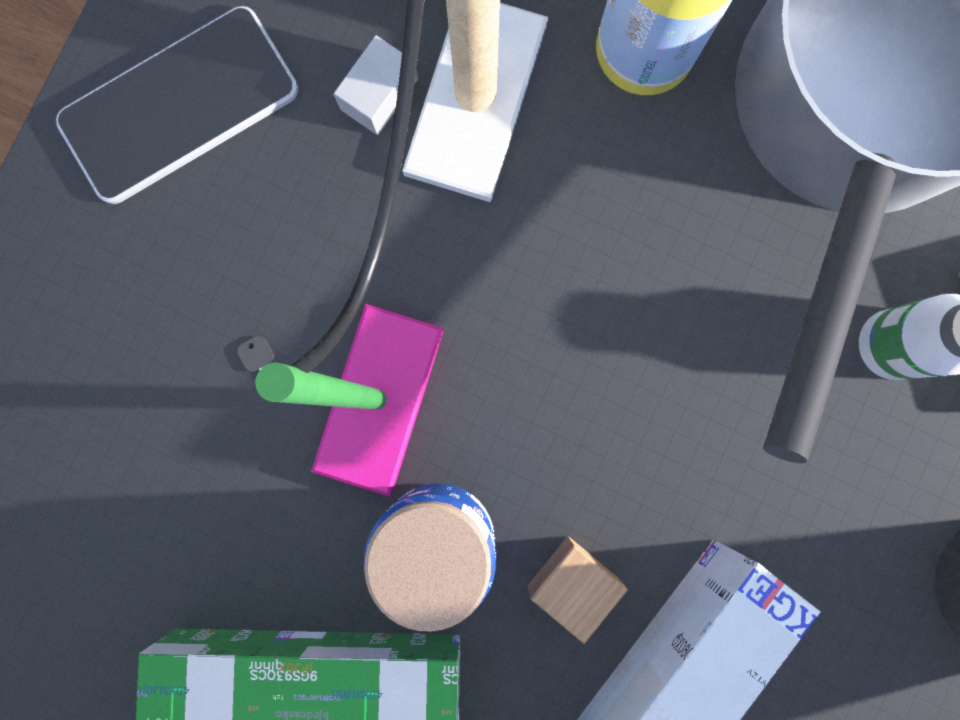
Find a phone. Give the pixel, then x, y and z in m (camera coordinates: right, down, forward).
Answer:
(176, 105), at (-0.195, -0.163, 0.545)

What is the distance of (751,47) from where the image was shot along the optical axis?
0.52 metres

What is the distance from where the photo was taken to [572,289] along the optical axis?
54.4 centimetres

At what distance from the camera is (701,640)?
44.3cm

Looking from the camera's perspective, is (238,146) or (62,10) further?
(62,10)

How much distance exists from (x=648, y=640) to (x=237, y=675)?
239mm

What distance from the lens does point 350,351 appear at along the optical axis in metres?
0.53

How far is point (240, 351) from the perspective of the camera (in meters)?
0.54

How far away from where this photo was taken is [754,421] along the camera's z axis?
53.8 cm

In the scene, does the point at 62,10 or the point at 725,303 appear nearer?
the point at 725,303

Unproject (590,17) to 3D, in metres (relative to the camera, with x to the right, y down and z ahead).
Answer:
(0.072, -0.224, 0.556)

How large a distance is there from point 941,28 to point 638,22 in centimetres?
22.9

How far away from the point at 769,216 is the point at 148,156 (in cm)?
40.0

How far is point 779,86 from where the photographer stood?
0.48 m

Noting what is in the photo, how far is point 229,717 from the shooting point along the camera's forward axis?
0.47 metres

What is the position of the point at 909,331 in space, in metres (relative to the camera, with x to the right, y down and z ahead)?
(0.241, -0.016, 0.476)

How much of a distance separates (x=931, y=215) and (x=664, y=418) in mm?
217

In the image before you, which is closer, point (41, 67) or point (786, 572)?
point (786, 572)

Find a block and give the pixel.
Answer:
(372, 86)
